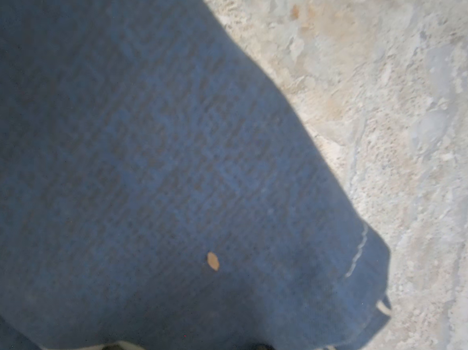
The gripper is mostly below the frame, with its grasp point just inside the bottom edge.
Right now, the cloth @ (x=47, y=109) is 9 cm from the gripper tips.
